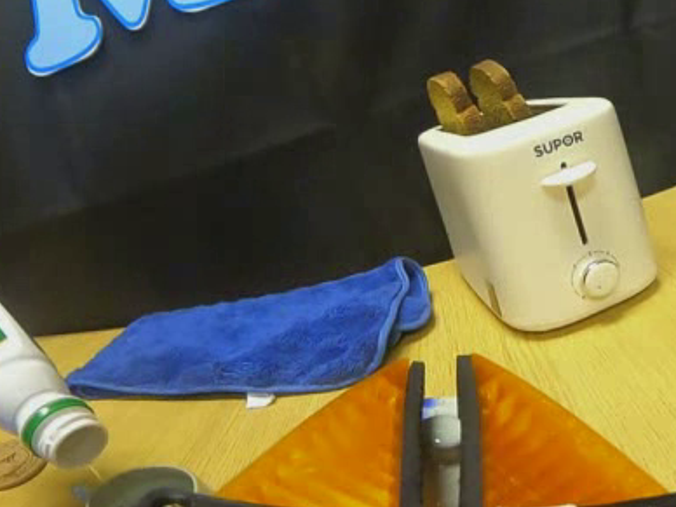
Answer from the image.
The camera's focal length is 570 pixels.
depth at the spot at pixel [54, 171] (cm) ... 63.5
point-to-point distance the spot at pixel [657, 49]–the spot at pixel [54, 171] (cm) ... 75.1
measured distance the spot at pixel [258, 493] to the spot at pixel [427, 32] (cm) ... 57.3
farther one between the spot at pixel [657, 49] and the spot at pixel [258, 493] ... spot at pixel [657, 49]
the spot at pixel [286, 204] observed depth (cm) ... 62.3
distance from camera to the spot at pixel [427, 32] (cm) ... 55.5
